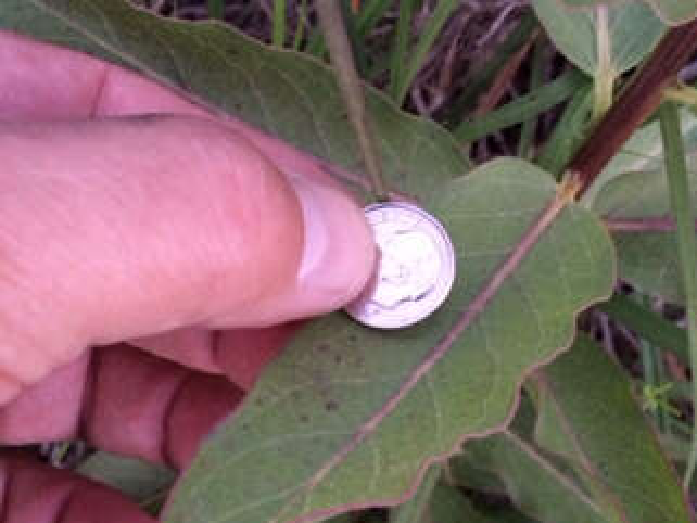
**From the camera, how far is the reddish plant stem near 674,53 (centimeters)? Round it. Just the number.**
26

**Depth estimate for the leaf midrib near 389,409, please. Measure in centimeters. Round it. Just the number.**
26

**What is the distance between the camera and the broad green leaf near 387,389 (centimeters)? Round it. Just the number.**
27

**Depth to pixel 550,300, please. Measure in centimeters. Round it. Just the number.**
27

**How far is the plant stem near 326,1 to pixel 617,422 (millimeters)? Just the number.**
83

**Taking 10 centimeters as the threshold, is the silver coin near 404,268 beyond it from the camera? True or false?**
true

